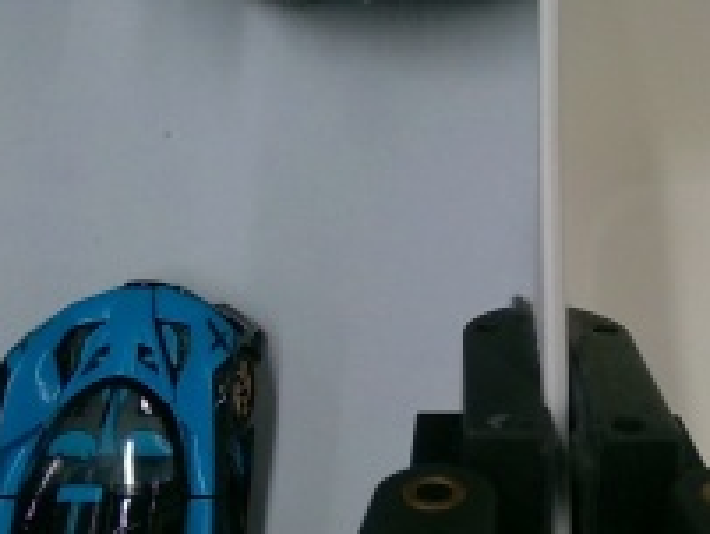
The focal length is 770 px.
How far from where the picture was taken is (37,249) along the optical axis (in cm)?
26.3

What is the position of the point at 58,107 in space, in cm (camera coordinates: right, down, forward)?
(-9.9, -5.4, 28.0)

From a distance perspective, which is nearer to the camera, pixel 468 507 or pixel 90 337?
pixel 468 507

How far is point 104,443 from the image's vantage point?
0.21 meters

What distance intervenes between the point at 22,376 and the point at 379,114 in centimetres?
13.2

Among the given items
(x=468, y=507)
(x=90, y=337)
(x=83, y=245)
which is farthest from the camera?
(x=83, y=245)

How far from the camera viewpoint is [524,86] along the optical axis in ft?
0.83

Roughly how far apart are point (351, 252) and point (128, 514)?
98 millimetres

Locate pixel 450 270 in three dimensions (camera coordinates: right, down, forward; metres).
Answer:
(0.030, 0.001, 0.237)

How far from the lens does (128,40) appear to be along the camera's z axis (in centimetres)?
28.4

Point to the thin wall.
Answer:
[549, 100]

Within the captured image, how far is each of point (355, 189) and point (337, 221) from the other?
0.040 ft

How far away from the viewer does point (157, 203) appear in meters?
0.26

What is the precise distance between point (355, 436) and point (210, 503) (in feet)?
0.15

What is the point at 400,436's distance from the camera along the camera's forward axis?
0.22 meters

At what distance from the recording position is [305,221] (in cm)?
25.1

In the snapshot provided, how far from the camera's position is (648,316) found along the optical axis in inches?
8.33
